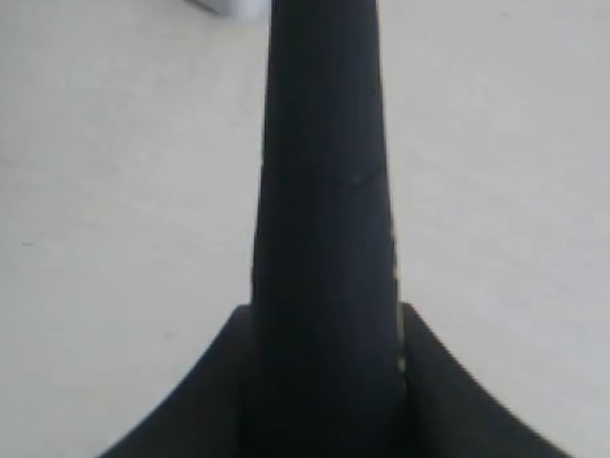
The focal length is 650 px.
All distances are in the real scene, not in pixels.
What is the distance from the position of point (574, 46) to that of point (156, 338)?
0.180 meters

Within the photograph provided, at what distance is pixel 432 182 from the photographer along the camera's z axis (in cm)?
22.7

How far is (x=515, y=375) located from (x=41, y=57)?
0.639 feet

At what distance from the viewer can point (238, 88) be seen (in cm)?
22.8

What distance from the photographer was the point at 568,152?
0.230 metres

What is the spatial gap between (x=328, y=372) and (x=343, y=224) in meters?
0.017

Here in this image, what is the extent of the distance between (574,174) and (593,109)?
2.5 centimetres

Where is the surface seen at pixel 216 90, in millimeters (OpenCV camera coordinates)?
(-31, -49, 228)

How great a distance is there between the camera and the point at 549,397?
22.2cm

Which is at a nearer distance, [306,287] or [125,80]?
[306,287]

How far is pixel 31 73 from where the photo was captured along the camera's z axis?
0.226m

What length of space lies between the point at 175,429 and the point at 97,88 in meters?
0.177

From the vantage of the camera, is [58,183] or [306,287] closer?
[306,287]

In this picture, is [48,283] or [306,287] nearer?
[306,287]

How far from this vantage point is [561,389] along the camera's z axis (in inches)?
8.74

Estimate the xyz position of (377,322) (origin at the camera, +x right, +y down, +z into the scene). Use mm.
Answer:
(9, 11, 78)

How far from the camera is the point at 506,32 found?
0.768ft

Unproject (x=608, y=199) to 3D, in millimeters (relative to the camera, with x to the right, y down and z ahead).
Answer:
(106, -11, 229)

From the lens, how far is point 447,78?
231 mm

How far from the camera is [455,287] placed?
224 millimetres

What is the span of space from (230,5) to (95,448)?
0.489 ft
